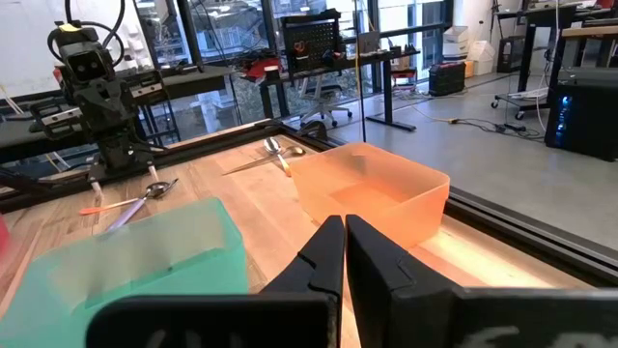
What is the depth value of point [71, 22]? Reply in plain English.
The distance from the camera to point [71, 22] is 517 millimeters.
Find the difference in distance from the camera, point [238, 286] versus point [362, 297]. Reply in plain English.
Seen from the camera, point [238, 286] lies further off than point [362, 297] by about 220 millimeters.
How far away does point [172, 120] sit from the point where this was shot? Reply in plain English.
The camera sees point [172, 120] at a depth of 3421 millimeters.
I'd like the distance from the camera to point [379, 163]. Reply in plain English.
The distance from the camera to point [379, 163] is 454 millimeters.
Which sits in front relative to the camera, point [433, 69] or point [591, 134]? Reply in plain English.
Looking at point [433, 69] and point [591, 134], the camera sits closer to point [591, 134].
